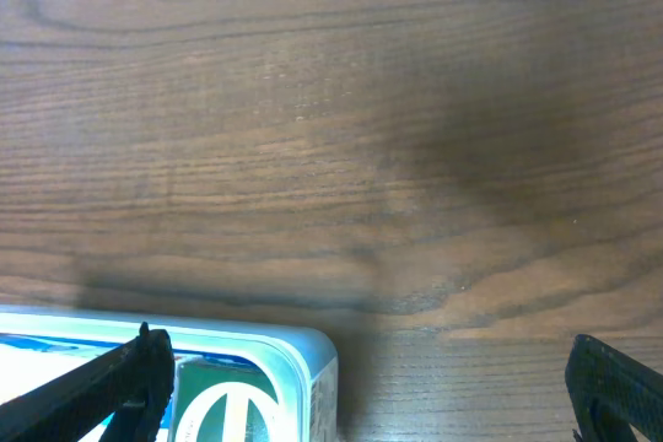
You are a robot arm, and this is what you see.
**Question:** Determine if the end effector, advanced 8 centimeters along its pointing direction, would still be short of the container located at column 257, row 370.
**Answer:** no

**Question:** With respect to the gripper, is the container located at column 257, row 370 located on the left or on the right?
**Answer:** left

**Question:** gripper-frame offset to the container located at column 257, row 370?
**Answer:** left by 5.0 centimeters, down by 6.3 centimeters, forward by 6.1 centimeters

